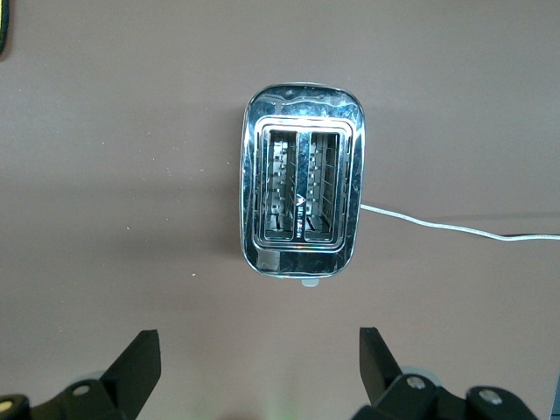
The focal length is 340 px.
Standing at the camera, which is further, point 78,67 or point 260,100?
point 78,67

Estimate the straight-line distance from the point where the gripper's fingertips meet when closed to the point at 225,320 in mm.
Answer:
521

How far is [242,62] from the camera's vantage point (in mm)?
560

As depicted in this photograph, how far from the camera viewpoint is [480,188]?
61.4cm

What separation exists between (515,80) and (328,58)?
0.327 metres

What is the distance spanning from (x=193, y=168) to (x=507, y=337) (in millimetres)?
697

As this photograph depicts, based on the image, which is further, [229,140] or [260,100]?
[229,140]

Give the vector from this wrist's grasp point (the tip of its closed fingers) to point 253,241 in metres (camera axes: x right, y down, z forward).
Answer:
(-0.026, -0.021, 0.272)

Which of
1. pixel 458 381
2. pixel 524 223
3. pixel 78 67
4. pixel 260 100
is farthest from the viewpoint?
pixel 458 381

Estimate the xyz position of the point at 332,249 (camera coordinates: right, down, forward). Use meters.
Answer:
(0.066, 0.051, 0.448)

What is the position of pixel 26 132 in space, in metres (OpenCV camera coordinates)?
(-0.434, -0.134, 0.569)

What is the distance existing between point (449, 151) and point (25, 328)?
0.857 metres

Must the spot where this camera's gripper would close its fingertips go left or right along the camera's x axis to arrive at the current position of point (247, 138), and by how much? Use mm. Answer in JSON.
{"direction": "left", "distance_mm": 31}

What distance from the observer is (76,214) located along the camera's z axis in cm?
60.0

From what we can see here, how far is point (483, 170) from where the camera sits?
1.993 ft

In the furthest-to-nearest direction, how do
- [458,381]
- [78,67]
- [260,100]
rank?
1. [458,381]
2. [78,67]
3. [260,100]

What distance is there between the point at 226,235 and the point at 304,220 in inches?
8.55

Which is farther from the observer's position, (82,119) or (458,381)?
(458,381)

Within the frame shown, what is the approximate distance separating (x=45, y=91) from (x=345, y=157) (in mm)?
510

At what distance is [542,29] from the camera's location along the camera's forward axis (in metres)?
0.562

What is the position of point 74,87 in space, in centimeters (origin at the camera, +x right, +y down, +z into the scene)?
(-34.6, -20.7, 55.9)

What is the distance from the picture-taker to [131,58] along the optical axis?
554 mm

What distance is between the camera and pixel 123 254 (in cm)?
61.9

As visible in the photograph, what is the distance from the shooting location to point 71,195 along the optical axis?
1.946ft

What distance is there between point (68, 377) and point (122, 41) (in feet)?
2.107

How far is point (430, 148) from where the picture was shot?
0.597 meters

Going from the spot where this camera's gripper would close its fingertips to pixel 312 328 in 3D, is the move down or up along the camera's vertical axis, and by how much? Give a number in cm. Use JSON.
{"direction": "down", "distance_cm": 17.0}
